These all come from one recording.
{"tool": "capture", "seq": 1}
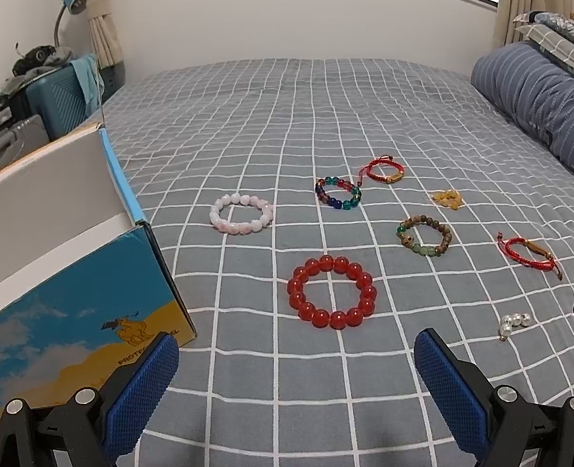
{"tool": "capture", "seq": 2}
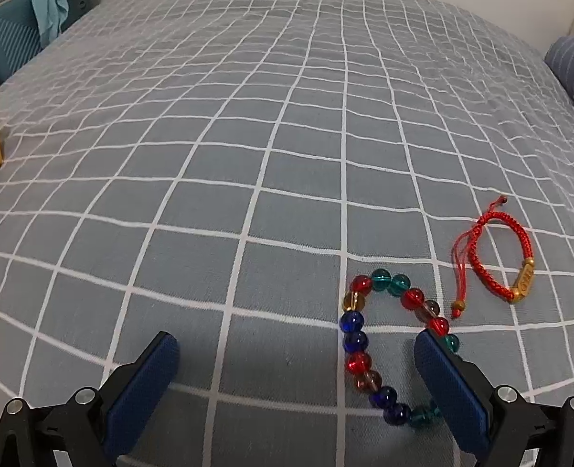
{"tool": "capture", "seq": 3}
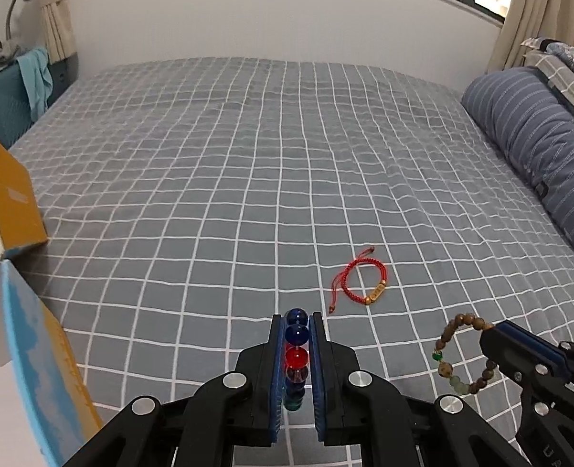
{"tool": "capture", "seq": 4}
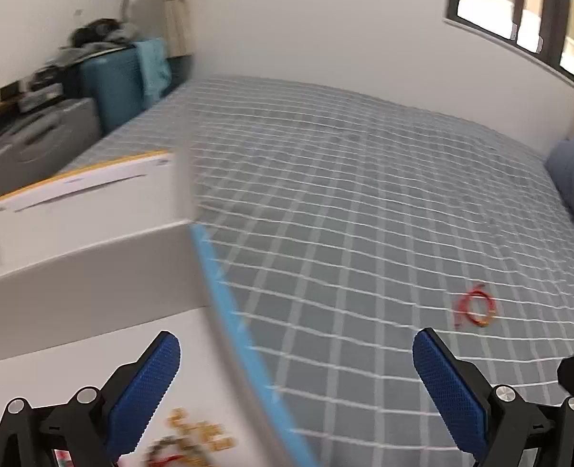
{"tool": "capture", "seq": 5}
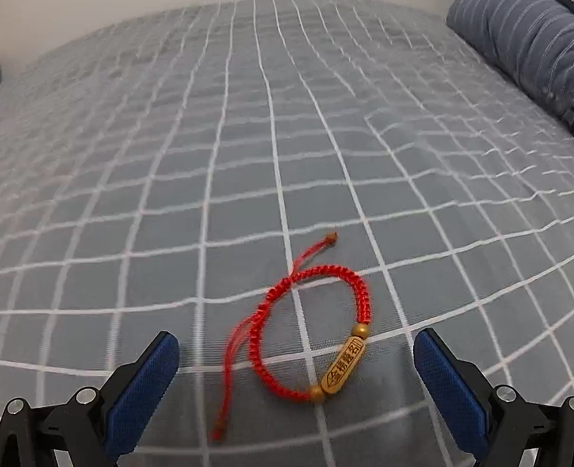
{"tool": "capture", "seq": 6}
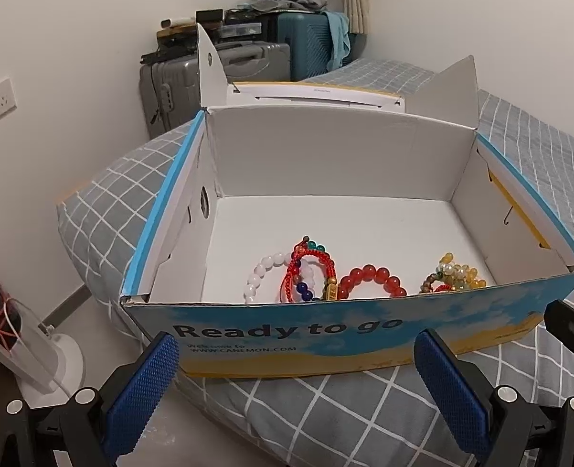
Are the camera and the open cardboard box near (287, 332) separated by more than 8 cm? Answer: Yes
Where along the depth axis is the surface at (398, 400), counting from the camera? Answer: 19.0 cm from the camera.
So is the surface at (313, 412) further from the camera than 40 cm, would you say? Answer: No
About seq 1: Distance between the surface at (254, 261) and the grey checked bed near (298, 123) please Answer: About 41.7 cm, straight-line.
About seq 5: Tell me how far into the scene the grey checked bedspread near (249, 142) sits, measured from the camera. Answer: About 23.9 cm from the camera.
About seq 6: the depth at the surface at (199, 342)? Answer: Maybe 15.3 cm.
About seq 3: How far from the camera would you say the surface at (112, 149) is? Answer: Maybe 53.1 cm.
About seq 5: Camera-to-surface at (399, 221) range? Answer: The depth is 17.6 cm.
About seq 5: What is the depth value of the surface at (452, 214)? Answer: I'd estimate 18.1 cm.
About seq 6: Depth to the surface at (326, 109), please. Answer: 28.9 cm, roughly.
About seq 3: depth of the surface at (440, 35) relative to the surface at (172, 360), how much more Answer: 55.4 cm more distance.
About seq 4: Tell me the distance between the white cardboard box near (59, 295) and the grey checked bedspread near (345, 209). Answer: My estimate is 44.2 cm.
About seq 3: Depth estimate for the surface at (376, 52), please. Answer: 87.8 cm from the camera.
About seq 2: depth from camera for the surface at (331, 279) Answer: It's about 13.2 cm away.
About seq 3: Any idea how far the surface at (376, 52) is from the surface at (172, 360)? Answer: approx 108.7 cm
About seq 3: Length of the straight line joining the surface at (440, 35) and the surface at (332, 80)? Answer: Best guess: 50.4 cm.
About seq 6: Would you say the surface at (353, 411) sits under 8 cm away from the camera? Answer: No
